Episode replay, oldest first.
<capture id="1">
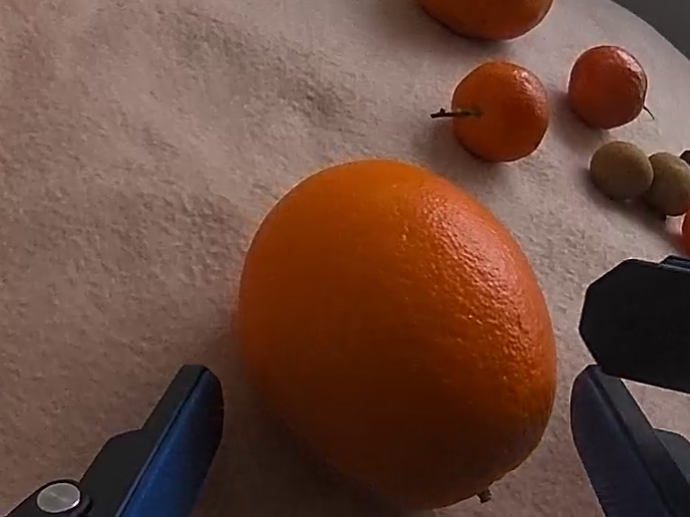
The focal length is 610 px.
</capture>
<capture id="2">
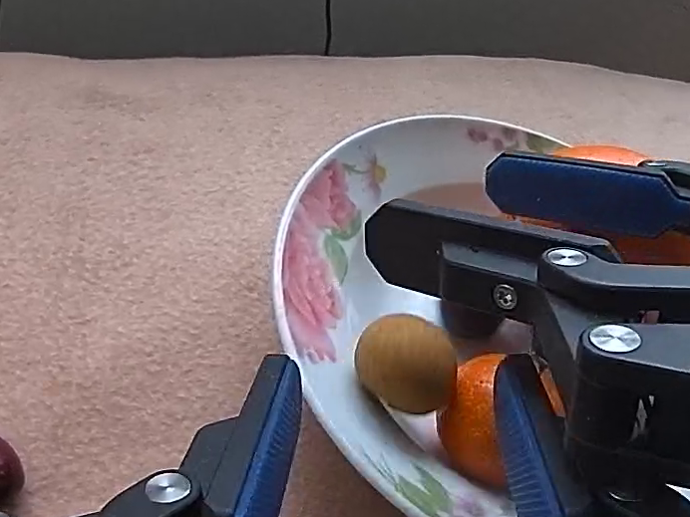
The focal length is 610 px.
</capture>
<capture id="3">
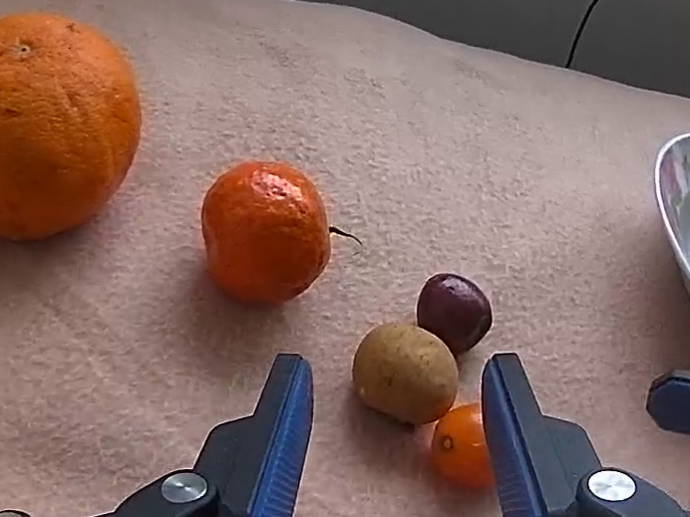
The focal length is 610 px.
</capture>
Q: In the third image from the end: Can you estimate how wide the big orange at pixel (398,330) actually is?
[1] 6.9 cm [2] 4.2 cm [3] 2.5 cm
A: 1
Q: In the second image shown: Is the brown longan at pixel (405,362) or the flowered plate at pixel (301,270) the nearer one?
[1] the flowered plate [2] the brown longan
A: 2
